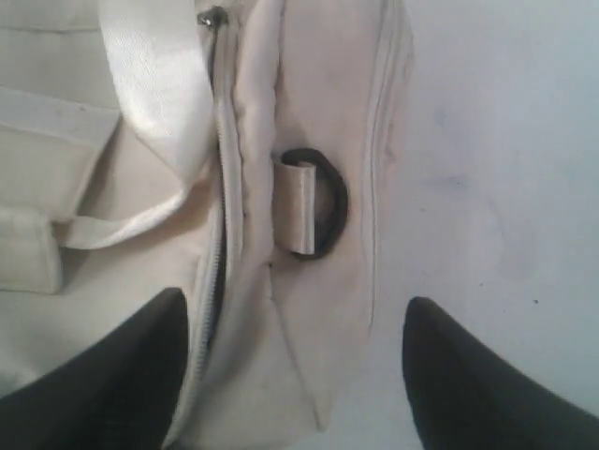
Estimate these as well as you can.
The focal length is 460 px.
- Hey, which is nearer the camera, the spot at (439, 75) or the spot at (17, 420)? Reply in plain English.
- The spot at (17, 420), it seems.
- The spot at (54, 235): how much farther than the spot at (457, 331)? Reply in plain English.
- Something like 143 mm.
- Length of the straight line joining the spot at (457, 331) and the spot at (168, 125)? Reply in plain English.
- That's roughly 150 mm.
- Find the distance between the spot at (48, 113) and the spot at (545, 271). Reply in plain English.
- Close to 345 mm.
- Can you measure the spot at (17, 420) to the spot at (439, 75)? Reply in plain English.
- 363 mm
- quick q: the spot at (545, 271) farther from cam than the spot at (168, 125)? True or false?
- true
- What's the camera depth reading for the spot at (48, 113)? Reply in plain English.
- 269 mm.
